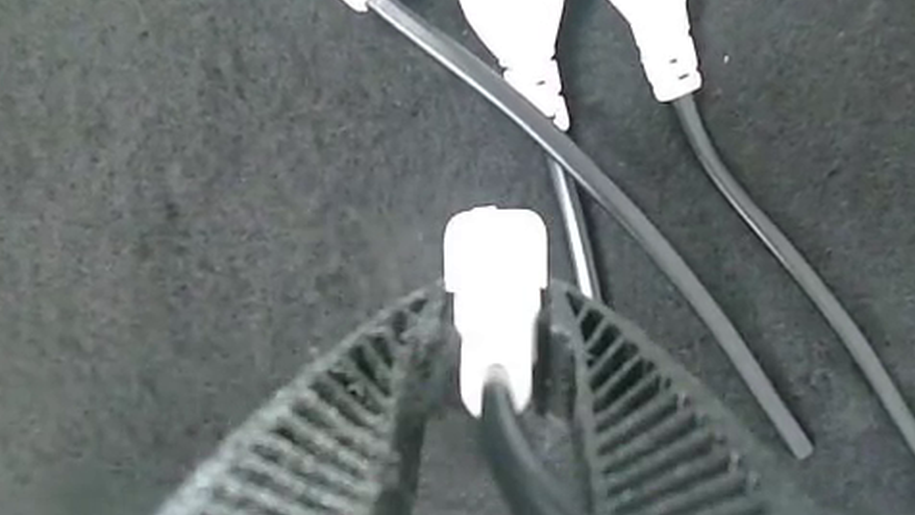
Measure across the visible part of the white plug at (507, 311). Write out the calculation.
Real span ≈ 1.3 cm
Edges: (454, 311), (541, 311)
Span in the image = 541 − 454 = 87 px
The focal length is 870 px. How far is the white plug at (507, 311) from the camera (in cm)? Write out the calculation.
Depth = focal length × real span / span in the image = 870 × 1.3 / 87 = 13.0 cm
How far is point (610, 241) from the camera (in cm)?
17.7
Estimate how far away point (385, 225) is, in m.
0.180
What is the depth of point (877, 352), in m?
0.178
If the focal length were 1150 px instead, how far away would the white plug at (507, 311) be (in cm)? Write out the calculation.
Depth = focal length × real span / span in the image = 1150 × 1.3 / 87 = 17.2 cm
